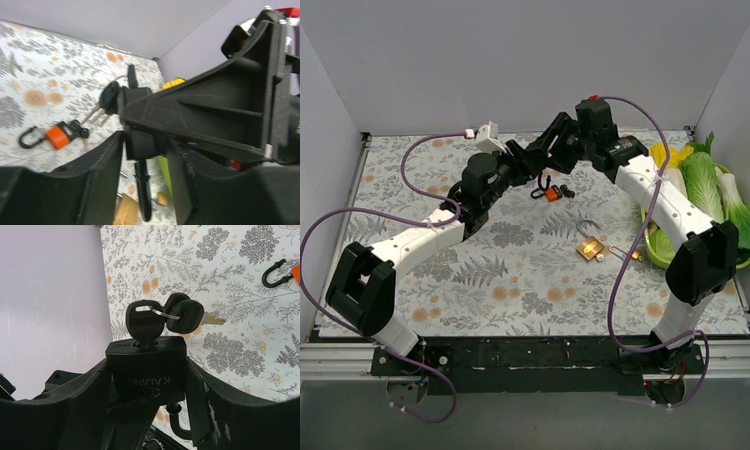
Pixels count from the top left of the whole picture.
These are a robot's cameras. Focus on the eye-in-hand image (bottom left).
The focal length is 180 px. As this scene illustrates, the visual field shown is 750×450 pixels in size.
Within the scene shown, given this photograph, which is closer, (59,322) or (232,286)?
(232,286)

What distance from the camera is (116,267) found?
642mm

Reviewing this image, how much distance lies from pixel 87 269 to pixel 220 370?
0.614 m

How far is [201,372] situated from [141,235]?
51.0 centimetres

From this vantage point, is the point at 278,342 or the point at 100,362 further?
the point at 278,342

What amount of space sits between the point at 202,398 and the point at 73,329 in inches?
27.39

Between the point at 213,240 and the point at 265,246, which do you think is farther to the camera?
the point at 213,240

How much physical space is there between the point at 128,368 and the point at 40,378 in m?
0.652

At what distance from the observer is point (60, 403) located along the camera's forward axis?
0.196ft

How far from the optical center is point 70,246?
2.202ft

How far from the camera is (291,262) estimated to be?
27.0cm

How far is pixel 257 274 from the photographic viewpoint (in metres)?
0.307

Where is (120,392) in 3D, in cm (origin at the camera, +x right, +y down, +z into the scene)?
(-2.1, 3.8, 13.4)

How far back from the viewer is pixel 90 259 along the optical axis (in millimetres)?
721

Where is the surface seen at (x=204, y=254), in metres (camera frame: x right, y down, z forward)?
(0.112, -0.174, 0.375)

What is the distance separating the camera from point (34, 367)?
0.633 meters

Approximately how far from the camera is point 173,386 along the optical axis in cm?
13.1
